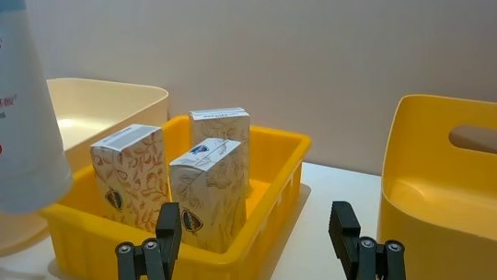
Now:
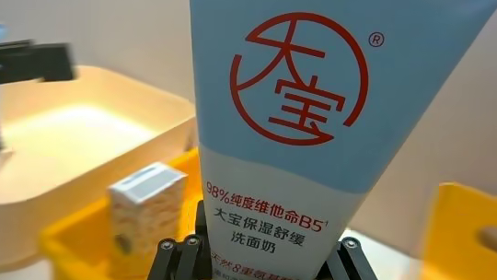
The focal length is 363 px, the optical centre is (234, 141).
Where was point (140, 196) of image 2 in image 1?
[119, 147]
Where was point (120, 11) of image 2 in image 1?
[77, 18]
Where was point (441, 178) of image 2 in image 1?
[404, 95]
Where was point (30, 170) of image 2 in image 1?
hidden
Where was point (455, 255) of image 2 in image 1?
[434, 163]
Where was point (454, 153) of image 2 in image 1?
[409, 68]
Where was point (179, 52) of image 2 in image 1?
[140, 42]
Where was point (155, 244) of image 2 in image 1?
[145, 197]
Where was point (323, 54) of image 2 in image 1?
out of view
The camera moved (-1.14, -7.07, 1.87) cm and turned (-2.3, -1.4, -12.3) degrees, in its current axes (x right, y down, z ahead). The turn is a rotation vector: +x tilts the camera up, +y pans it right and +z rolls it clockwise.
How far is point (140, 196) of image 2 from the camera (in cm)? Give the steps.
Match in image 1: (119, 147)
Lens distortion: small
Without the rotation = (119, 147) rotated by (2.3, 1.4, 12.3) degrees = (131, 109)
Shift in y = 109 - 196 = -87 px
Pixels from centre = 109 - 141 = -32 px
Depth = (focal length * move down - pixels from centre * move ahead) / shift = (363 * (-7.07) - (-32) * 1.87) / (-87) = (-2566.41 - (-59.84)) / (-87) = -2506.57 / (-87) = 28.8 cm
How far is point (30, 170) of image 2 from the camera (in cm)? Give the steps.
Match in image 1: hidden, so can't triangulate
Depth by eye: about 46.0 cm
